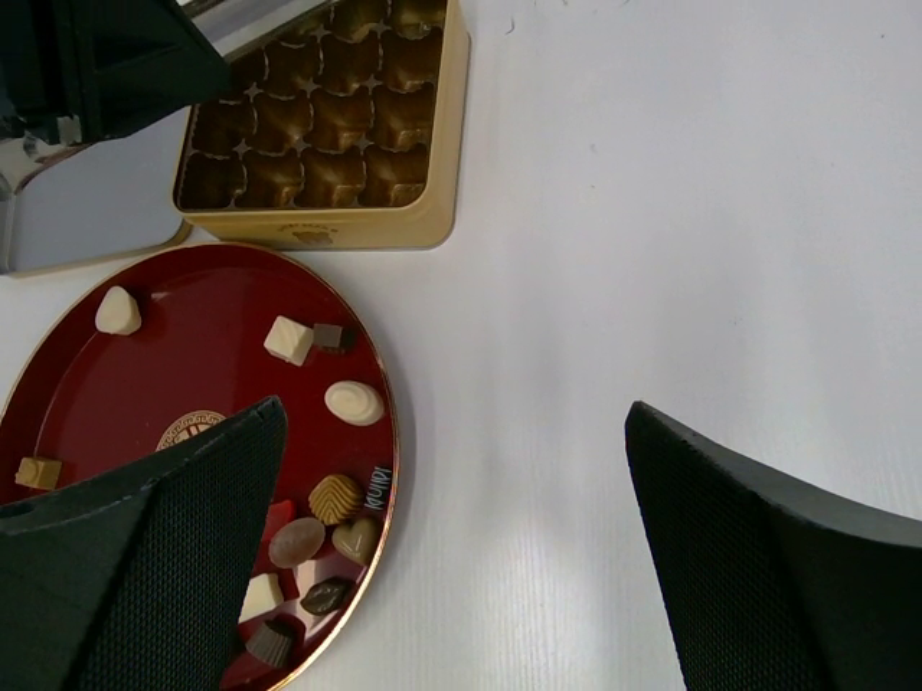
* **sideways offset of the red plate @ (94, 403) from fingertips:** Left by 26.9 cm.
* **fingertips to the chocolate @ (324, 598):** 23.6 cm.
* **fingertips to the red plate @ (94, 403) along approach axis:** 14.7 cm.
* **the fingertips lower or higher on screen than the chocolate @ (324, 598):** Higher.
